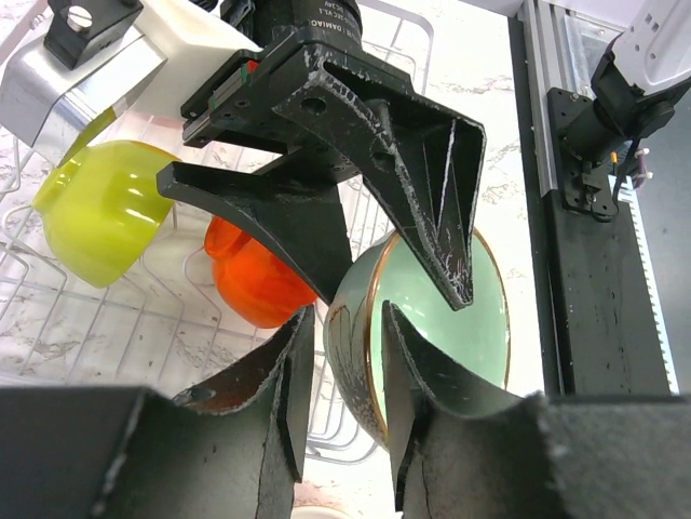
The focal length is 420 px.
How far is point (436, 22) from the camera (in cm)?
60.0
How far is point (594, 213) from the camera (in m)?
0.506
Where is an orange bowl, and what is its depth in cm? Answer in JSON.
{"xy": [257, 285], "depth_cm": 28.0}
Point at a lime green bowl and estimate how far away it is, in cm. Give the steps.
Position in the image: (102, 208)
Opposite edges: (63, 263), (143, 143)
Size in the image = sqrt((143 - 63)^2 + (263 - 143)^2) = 144 px
Physical size ≈ 9.6 cm
Depth = focal length * physical size / size in the image = 420 * 9.6 / 144 = 28.0 cm
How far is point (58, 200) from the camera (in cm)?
26.5
